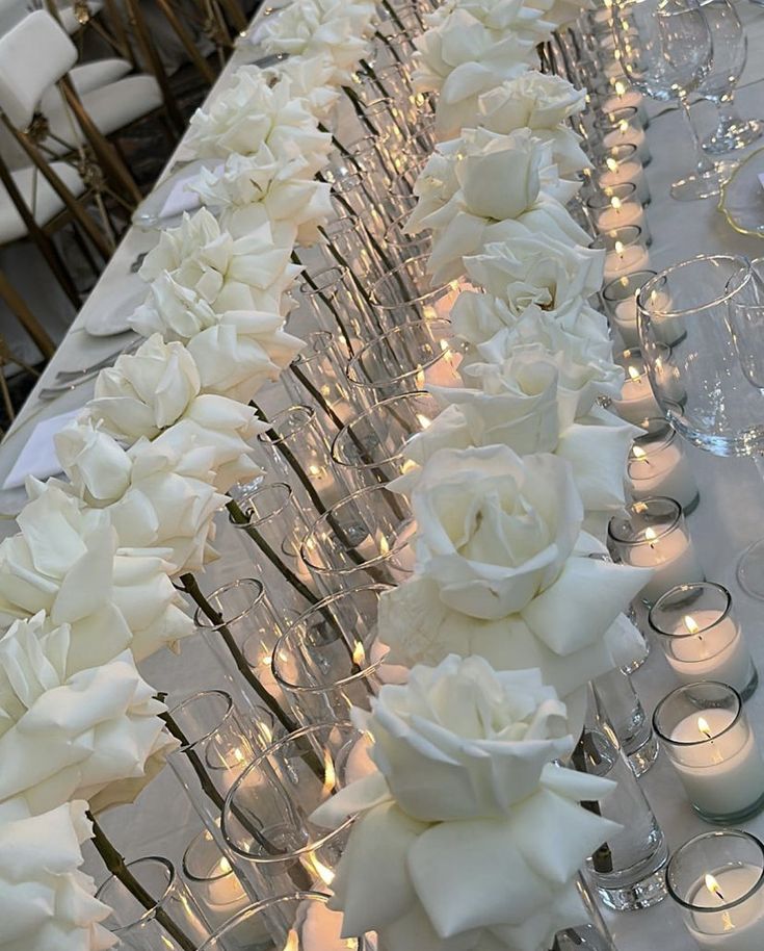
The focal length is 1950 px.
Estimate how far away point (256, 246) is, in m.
1.617
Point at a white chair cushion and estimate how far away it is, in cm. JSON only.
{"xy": [108, 108], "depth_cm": 486.6}
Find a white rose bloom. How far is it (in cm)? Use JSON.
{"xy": [528, 426], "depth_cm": 114.2}
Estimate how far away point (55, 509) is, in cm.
127.2
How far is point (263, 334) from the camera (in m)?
1.522
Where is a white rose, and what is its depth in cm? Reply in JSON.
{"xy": [495, 527], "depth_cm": 100.7}
